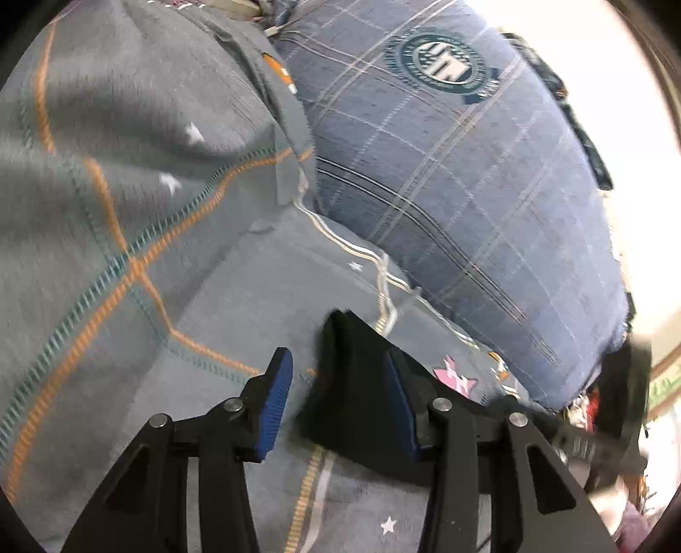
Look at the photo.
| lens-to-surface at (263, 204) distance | 21.7 cm |
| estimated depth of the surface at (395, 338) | 26.7 cm |
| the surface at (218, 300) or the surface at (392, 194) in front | The surface at (218, 300) |
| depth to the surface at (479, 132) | 28.5 cm |
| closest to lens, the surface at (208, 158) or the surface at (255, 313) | The surface at (208, 158) |
